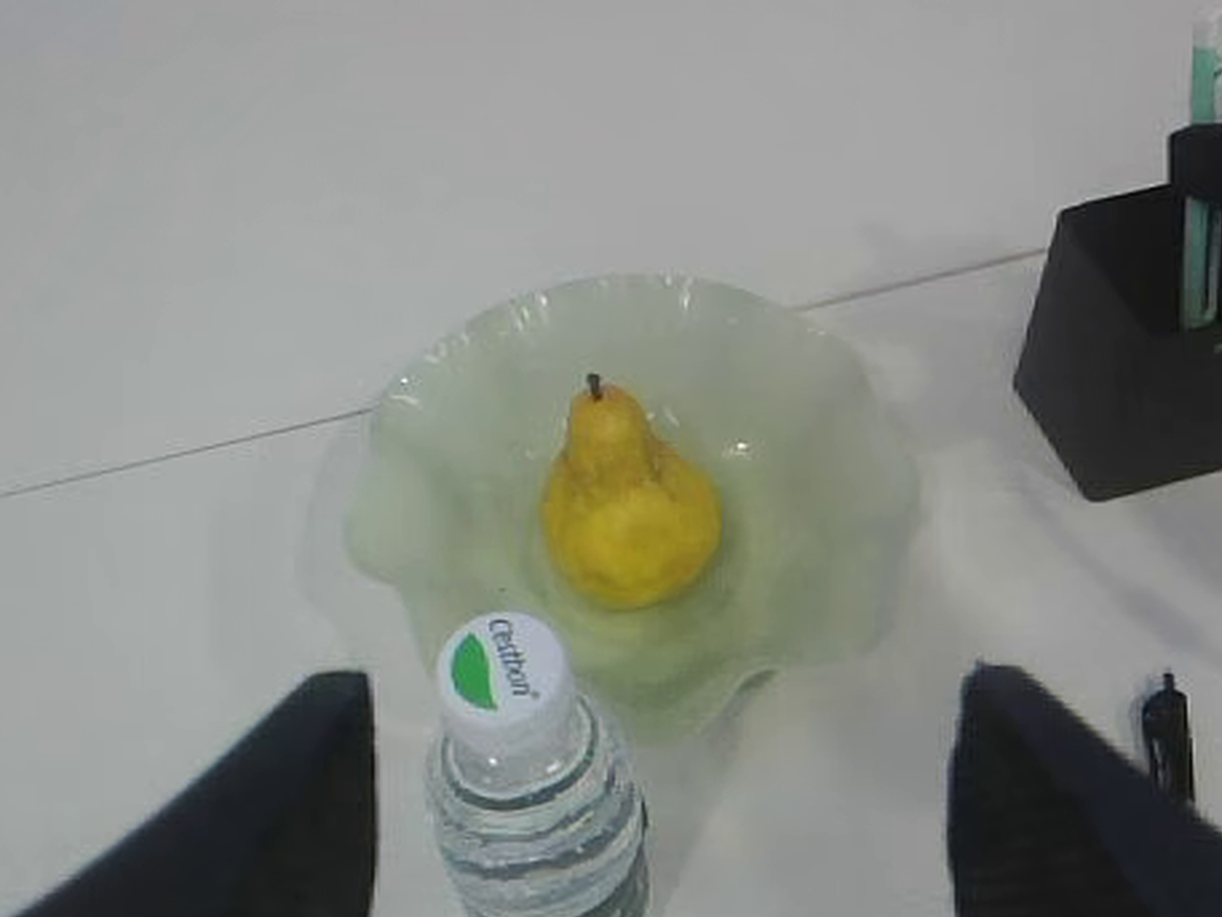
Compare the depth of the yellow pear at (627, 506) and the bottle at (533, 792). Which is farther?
The yellow pear.
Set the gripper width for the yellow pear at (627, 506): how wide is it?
2.7 inches.
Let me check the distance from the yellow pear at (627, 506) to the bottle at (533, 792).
6.7 inches.
